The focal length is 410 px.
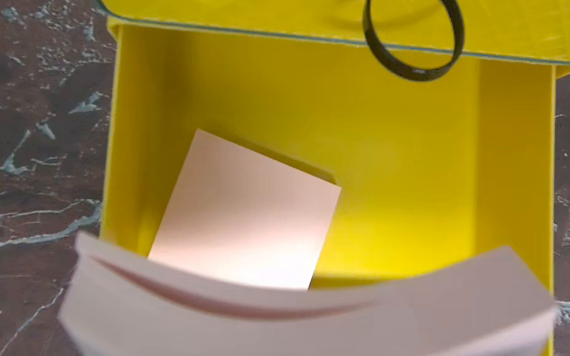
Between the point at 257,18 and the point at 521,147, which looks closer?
the point at 257,18

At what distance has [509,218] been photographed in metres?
0.198

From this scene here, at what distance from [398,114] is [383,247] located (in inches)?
2.76

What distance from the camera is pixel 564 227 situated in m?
0.241

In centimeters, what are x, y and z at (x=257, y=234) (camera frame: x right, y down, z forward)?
(-1.3, 2.6, 20.5)

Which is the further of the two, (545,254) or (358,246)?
(358,246)

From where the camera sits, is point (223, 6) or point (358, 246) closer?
point (223, 6)

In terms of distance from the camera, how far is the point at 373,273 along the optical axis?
0.222 meters

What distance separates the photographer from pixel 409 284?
0.195ft

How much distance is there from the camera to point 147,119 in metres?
0.198

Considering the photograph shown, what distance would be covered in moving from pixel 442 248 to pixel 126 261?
19.6 cm

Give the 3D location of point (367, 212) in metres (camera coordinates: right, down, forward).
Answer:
(0.046, 0.018, 0.223)

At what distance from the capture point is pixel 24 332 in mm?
203

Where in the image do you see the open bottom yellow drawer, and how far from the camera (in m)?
[414, 180], 0.227 m

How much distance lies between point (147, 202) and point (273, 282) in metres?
0.071

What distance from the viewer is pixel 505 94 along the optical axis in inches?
8.12

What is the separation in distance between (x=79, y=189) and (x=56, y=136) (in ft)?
0.089

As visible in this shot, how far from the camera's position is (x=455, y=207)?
9.02 inches
